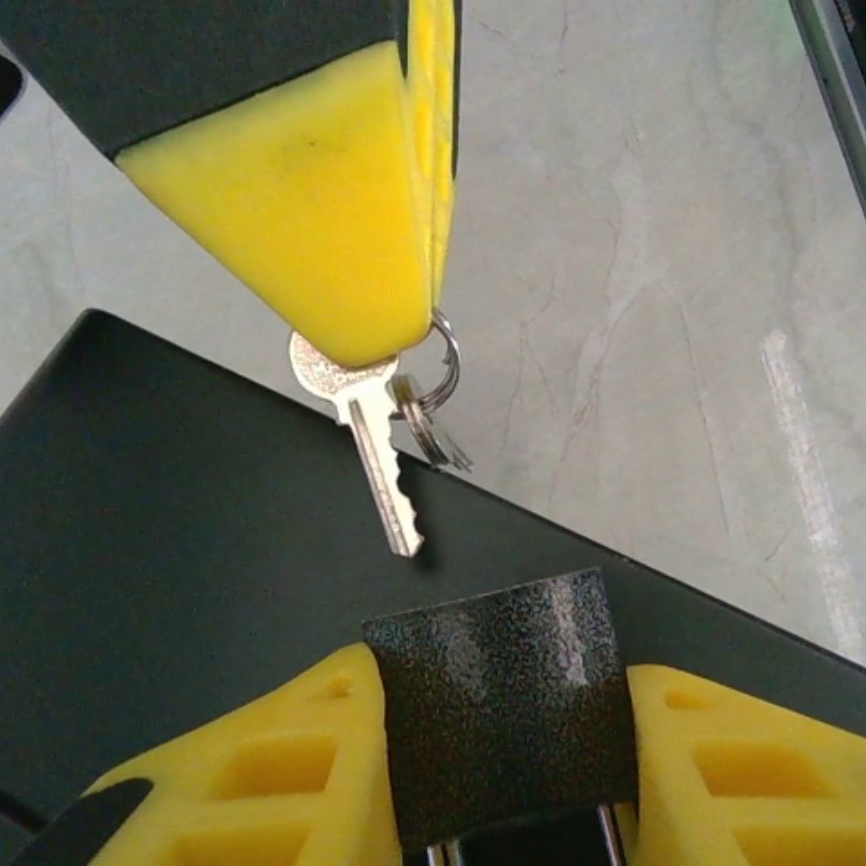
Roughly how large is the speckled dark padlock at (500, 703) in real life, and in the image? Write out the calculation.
Real size ≈ 2.5 cm
Edges: (476, 598), (526, 814)
Apparent size = √((526 − 476)² + (814 − 598)²) = 222 px
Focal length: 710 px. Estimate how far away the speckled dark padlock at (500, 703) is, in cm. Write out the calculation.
Distance = focal length × real size ÷ apparent size = 710 × 2.5 ÷ 222 = 8.0 cm
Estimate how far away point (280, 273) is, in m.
0.088
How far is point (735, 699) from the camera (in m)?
0.078
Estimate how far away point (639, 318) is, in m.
0.310
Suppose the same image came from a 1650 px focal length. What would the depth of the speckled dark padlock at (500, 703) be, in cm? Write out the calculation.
Distance = focal length × real size ÷ apparent size = 1650 × 2.5 ÷ 222 = 18.6 cm
